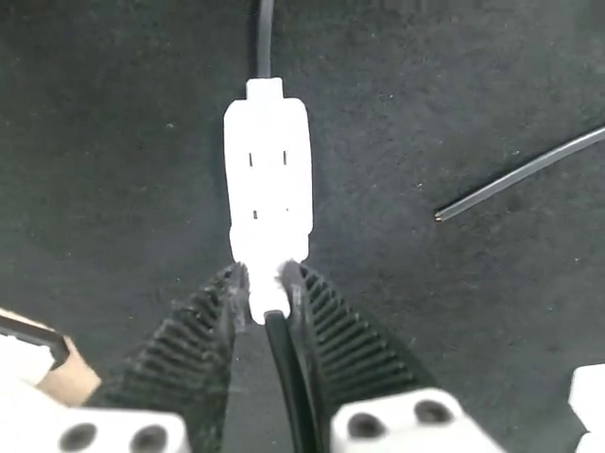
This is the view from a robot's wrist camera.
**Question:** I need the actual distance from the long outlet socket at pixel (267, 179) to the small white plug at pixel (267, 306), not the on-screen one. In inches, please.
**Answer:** Roughly 1.6 inches.

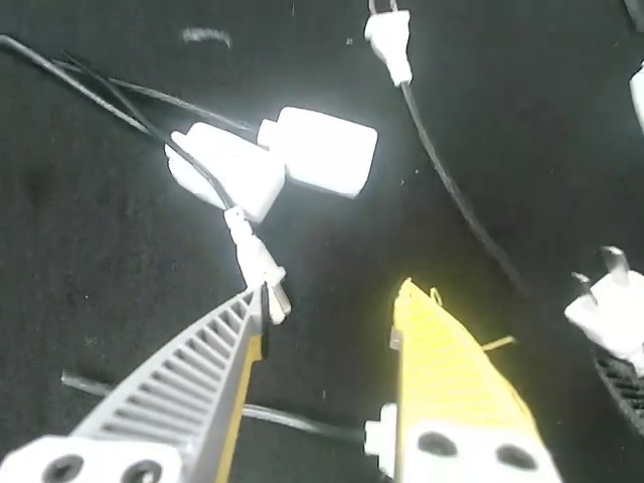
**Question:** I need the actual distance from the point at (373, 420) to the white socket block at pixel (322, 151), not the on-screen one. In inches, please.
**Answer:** Roughly 4.8 inches.

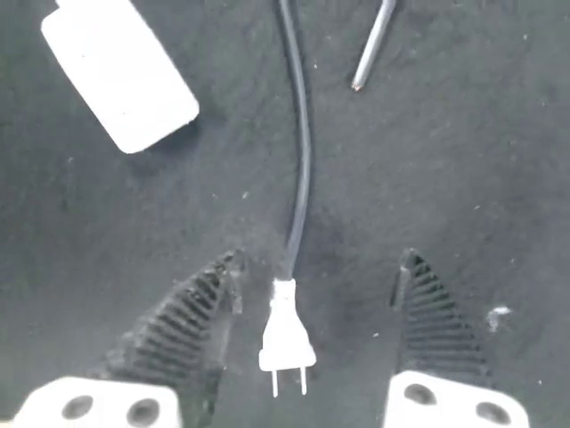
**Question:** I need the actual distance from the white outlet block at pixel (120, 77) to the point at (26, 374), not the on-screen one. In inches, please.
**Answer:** Roughly 5.3 inches.

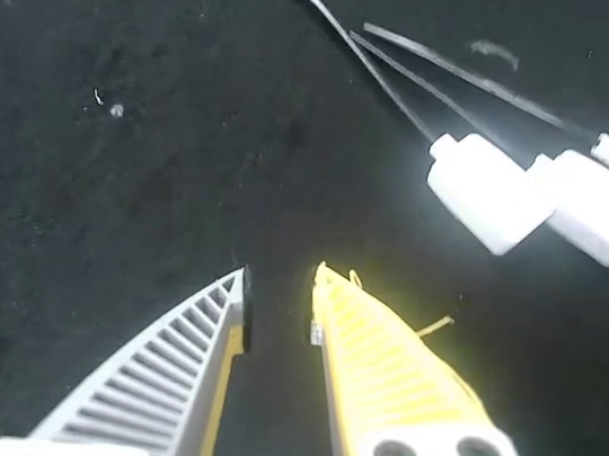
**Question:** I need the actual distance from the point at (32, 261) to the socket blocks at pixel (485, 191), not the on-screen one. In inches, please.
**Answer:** Roughly 7.4 inches.

